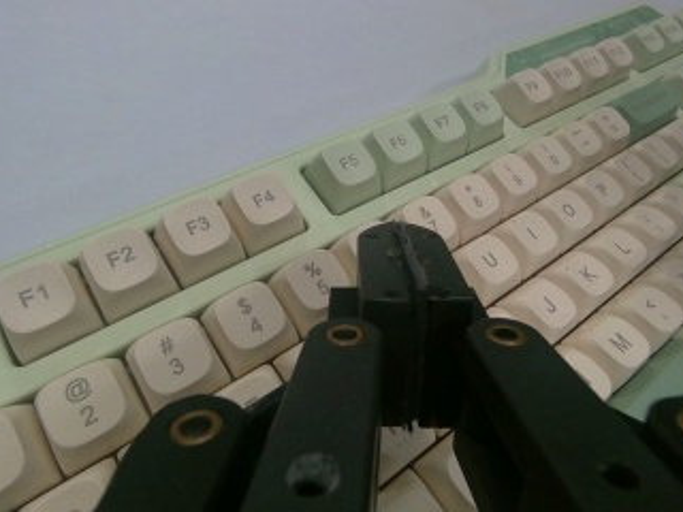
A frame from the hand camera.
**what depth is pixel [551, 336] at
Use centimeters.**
Pixel [551, 336] sits about 12 centimeters away.

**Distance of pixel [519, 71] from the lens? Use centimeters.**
19 centimeters from the camera.

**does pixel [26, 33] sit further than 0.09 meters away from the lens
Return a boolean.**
True

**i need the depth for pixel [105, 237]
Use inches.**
I'd estimate 4 inches.

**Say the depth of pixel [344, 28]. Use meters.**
Around 0.25 meters.

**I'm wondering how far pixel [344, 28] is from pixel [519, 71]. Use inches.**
Somewhere around 4 inches.

